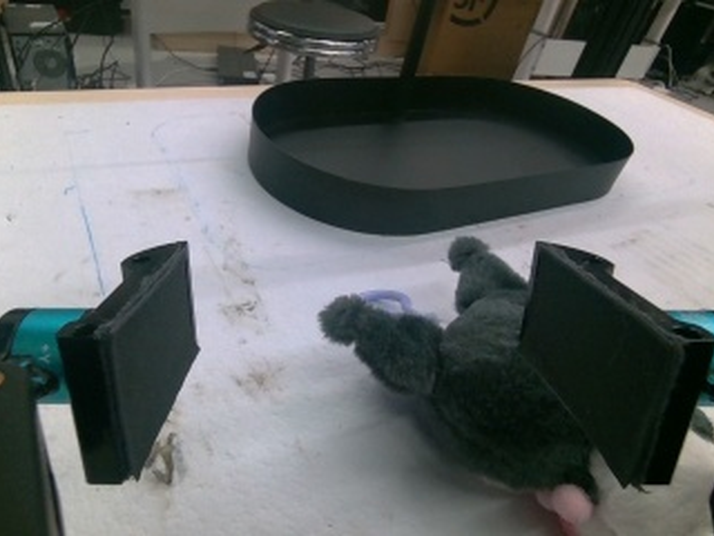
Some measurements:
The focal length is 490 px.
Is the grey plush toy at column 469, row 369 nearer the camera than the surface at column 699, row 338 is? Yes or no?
no
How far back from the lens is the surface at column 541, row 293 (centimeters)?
10.5 cm
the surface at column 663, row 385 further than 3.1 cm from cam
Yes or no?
yes
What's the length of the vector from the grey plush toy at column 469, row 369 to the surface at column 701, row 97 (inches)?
145.3 in
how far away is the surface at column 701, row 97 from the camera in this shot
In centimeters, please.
305.6 cm
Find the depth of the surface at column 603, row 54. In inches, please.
54.1 in
